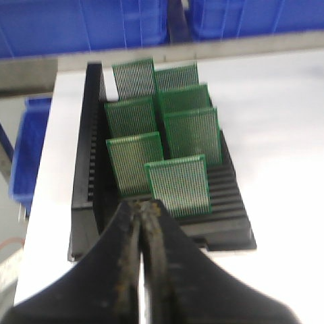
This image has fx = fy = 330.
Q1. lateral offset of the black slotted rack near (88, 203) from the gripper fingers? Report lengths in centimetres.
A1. Left: 4 centimetres

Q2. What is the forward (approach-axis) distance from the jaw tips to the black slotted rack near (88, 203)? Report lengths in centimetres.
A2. 16 centimetres

